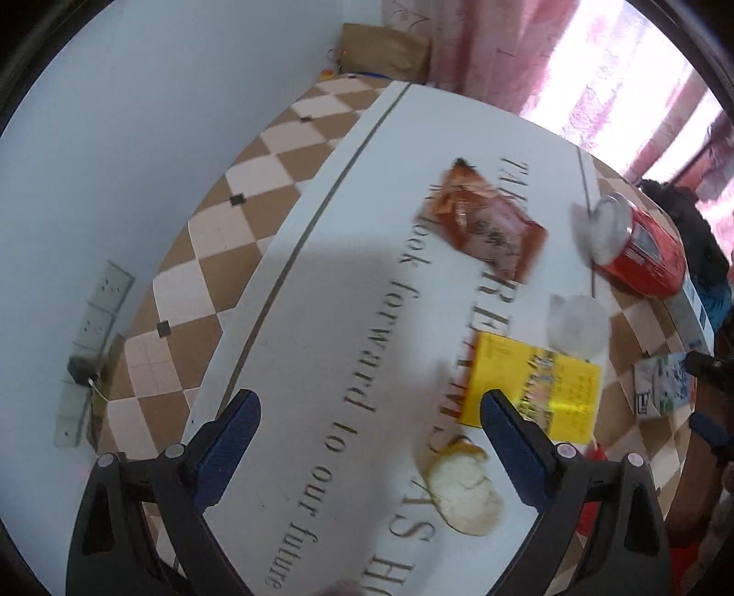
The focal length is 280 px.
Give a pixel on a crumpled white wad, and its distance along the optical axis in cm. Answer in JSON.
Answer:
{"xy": [578, 321], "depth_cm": 16.1}

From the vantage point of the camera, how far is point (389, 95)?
24.7 centimetres

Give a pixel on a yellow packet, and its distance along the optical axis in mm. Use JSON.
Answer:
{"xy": [535, 383], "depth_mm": 141}

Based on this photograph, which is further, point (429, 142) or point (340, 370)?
point (429, 142)

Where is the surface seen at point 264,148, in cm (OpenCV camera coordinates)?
(-9.9, -15.3, 22.0)

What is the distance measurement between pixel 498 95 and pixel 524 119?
51.4cm

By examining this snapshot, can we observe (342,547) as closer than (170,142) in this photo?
Yes

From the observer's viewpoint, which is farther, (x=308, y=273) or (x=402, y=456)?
(x=308, y=273)

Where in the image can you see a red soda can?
(642, 252)

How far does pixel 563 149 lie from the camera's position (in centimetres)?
22.6

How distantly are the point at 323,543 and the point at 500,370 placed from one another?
0.143 meters

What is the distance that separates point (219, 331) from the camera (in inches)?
6.35

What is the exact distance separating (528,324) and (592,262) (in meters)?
0.098

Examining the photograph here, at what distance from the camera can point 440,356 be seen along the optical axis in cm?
15.7

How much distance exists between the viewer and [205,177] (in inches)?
20.05

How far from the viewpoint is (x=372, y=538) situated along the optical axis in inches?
4.71

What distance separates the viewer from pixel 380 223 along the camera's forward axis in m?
0.187

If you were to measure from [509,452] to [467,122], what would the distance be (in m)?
0.293

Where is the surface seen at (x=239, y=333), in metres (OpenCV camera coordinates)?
(-0.081, 0.014, 0.161)

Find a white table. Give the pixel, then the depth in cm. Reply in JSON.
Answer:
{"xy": [321, 284], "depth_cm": 17.2}

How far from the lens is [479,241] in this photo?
0.550 feet

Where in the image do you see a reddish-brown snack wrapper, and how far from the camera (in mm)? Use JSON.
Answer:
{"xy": [486, 220], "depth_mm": 160}
